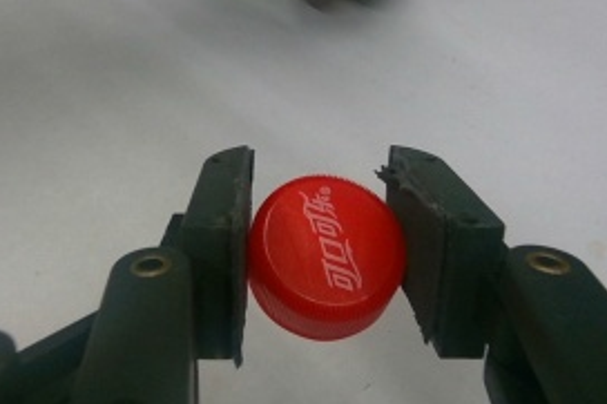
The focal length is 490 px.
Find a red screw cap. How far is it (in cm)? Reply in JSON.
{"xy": [324, 255], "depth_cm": 8.3}
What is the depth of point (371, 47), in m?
0.23
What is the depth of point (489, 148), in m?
0.19
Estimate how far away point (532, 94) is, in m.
0.20
